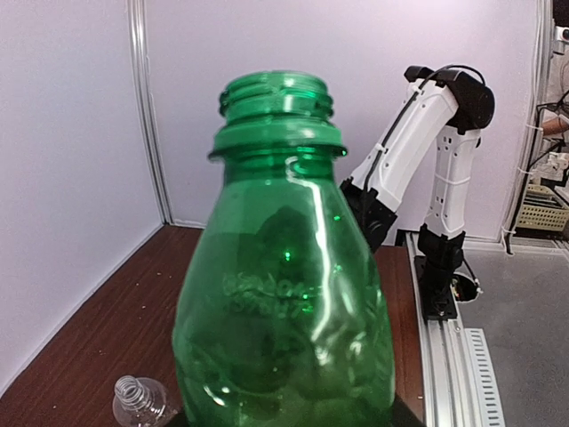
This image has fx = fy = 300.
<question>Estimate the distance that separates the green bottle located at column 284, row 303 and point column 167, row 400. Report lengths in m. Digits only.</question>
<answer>0.29</answer>
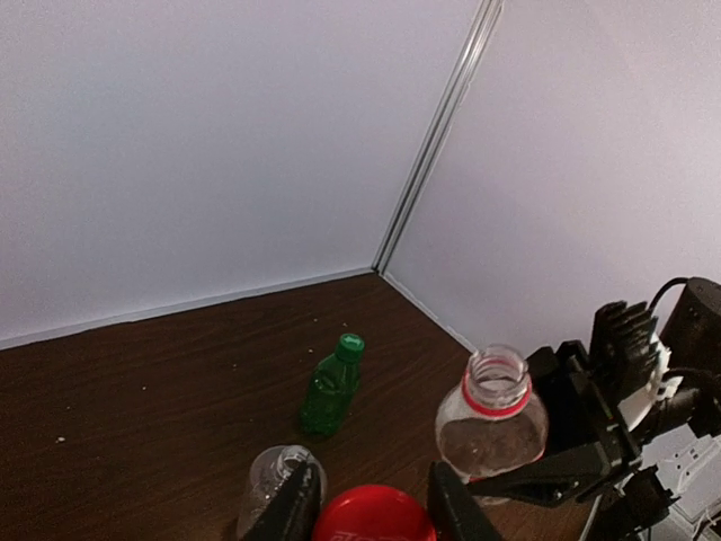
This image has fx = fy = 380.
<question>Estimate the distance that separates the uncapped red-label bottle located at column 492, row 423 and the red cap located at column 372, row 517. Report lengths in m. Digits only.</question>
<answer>0.09</answer>
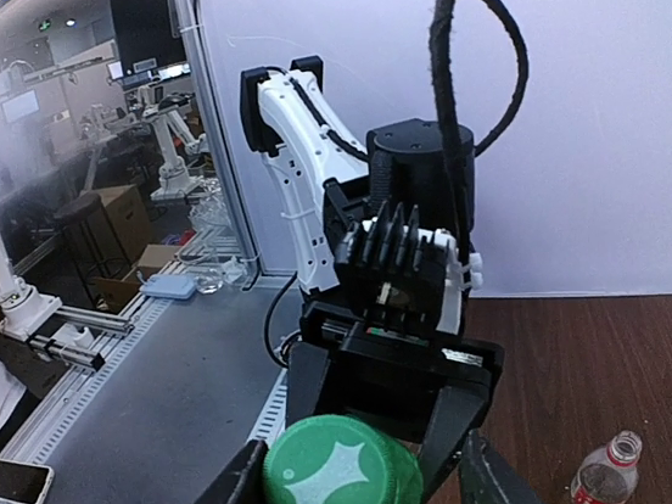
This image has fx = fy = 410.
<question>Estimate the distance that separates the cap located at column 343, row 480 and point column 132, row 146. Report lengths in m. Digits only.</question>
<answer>4.16</answer>
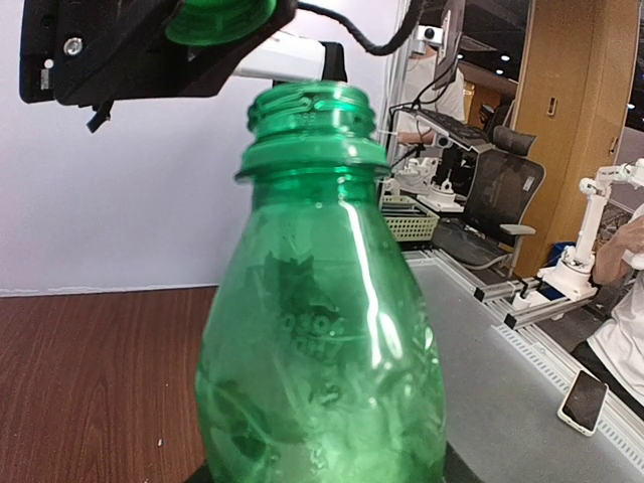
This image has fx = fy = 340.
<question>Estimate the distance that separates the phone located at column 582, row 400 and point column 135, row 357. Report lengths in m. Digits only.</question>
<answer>0.77</answer>
